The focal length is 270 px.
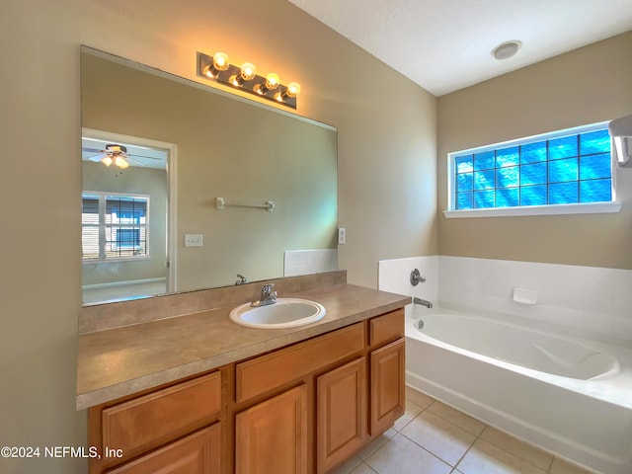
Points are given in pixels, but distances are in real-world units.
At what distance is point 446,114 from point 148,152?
2.81m

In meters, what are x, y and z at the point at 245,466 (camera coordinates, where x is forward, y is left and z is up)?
(0.95, 0.24, -0.80)

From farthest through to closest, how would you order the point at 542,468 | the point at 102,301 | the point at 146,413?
the point at 542,468 → the point at 102,301 → the point at 146,413

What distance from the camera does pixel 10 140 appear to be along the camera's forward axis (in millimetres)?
941

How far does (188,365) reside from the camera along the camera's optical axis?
2.68ft

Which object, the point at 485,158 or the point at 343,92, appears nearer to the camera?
the point at 343,92

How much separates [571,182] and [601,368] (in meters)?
1.40

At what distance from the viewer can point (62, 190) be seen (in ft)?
3.39

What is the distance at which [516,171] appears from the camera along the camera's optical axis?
251 centimetres

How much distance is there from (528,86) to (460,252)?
1544 mm

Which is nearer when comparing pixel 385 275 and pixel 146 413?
pixel 146 413

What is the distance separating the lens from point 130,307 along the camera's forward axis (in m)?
1.16

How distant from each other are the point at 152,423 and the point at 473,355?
6.35ft

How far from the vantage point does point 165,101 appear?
1277mm

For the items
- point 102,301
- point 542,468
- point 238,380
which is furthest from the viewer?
point 542,468

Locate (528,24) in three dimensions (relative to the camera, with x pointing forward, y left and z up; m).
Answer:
(1.83, -1.42, 1.42)

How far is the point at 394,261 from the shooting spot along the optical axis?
242cm

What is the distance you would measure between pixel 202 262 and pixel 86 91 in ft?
2.76

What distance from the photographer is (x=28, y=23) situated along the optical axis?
97 centimetres

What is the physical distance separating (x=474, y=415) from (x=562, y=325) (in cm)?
110

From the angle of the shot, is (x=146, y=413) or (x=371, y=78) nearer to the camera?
(x=146, y=413)

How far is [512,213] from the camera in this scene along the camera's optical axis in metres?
2.44

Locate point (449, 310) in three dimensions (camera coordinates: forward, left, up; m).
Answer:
(2.82, -1.38, -0.76)
